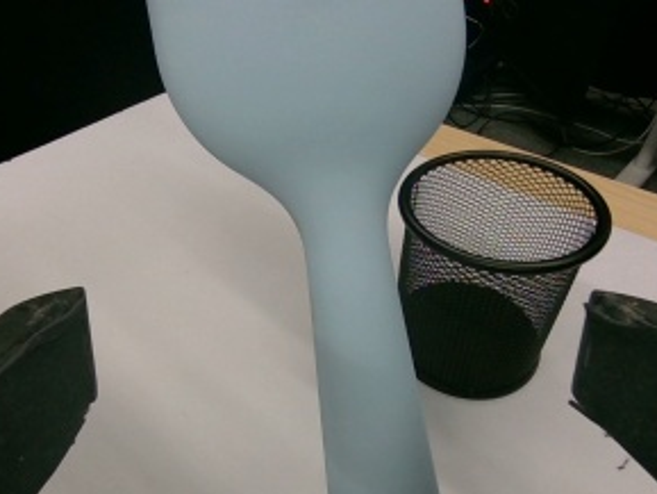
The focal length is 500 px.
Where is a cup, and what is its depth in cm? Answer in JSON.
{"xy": [503, 215], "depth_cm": 26.5}
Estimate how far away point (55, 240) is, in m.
0.374
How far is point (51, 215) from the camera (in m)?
0.399
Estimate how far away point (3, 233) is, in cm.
38.4
